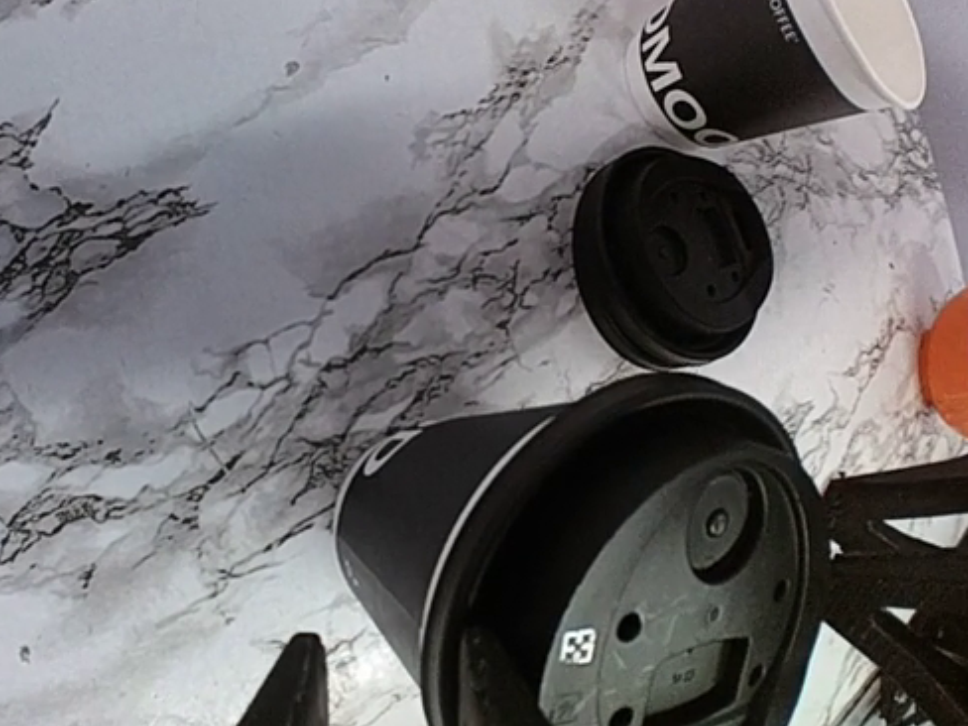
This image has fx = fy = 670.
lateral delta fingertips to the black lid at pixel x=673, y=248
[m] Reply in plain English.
Lining my fingers up with the black lid at pixel x=673, y=248 takes a sideways move of 0.105 m to the right.
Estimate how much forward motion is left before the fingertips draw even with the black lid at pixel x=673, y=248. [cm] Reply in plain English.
Depth-wise, along the approach, the black lid at pixel x=673, y=248 lies in front of the fingers by 16.0 cm.
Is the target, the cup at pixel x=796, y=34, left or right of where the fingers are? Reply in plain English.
To line up with the cup at pixel x=796, y=34, the gripper must shift right.
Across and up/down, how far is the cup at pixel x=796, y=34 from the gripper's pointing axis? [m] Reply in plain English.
To line the gripper up with the cup at pixel x=796, y=34 in its own frame, it should move 0.136 m to the right and 0.095 m up.
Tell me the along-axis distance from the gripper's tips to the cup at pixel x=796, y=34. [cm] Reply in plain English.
The gripper's remaining advance to be level with the cup at pixel x=796, y=34 is 14.3 cm.
